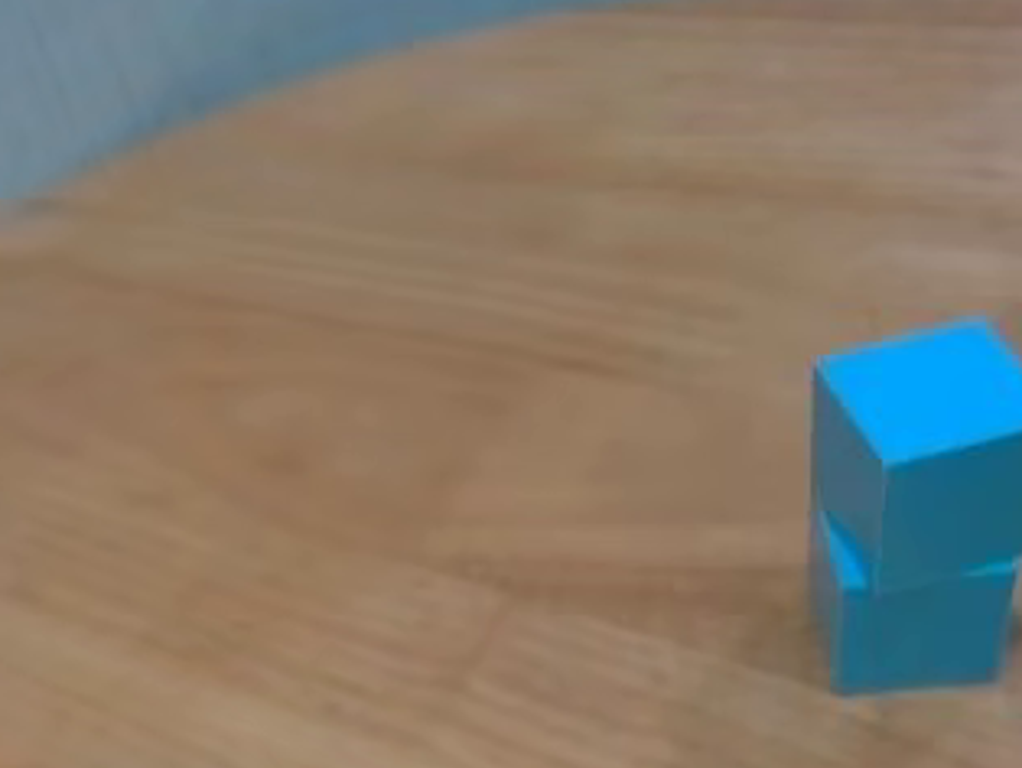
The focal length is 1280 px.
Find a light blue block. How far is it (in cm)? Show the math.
Position in the image: (939, 434)
Edge pixels: (907, 335), (969, 571)
Apparent size = sqrt((969 - 907)**2 + (571 - 335)**2) = 244 px
True size ~ 4.2 cm
Distance from the camera = focal length * true size / apparent size = 1280 * 4.2 / 244 = 22.0 cm
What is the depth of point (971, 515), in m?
0.210
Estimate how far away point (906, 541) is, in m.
0.212
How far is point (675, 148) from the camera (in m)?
0.395
